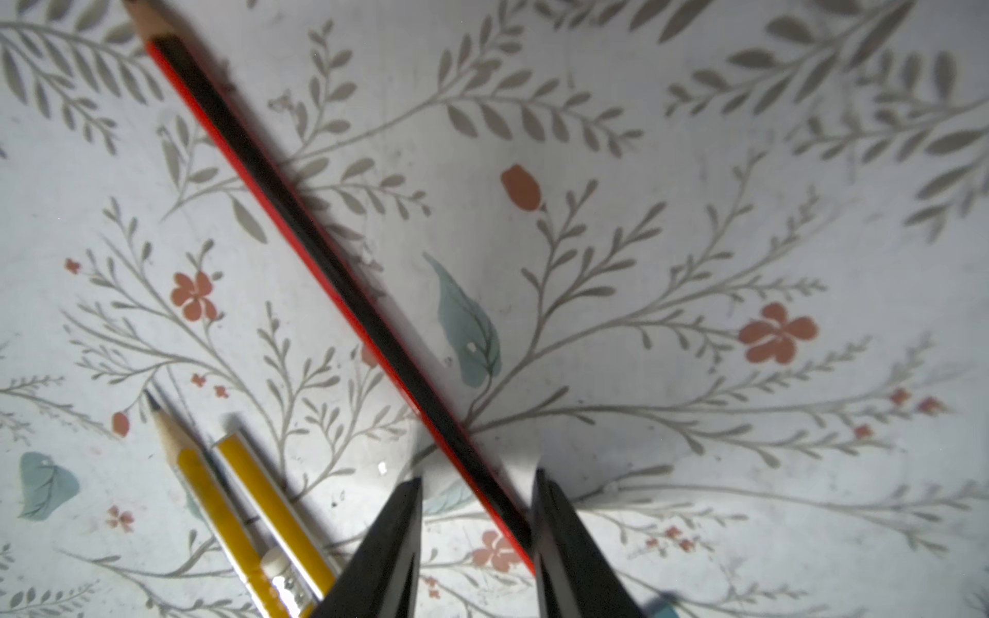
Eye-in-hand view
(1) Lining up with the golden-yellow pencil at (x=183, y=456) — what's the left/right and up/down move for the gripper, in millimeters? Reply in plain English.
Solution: The end effector points straight at the golden-yellow pencil at (x=183, y=456) after shifting 84 mm left and 8 mm up.
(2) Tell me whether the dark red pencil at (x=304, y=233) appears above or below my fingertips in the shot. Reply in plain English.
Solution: In the shot, the dark red pencil at (x=304, y=233) is above the fingertips.
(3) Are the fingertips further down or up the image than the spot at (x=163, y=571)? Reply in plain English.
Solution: The fingertips are further up in the image.
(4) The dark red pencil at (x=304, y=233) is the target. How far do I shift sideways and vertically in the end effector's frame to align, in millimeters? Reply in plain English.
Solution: The alignment correction needed for the dark red pencil at (x=304, y=233) in the end effector's frame is 42 mm left and 65 mm up.
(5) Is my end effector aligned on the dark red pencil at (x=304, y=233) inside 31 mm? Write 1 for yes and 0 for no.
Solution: 0
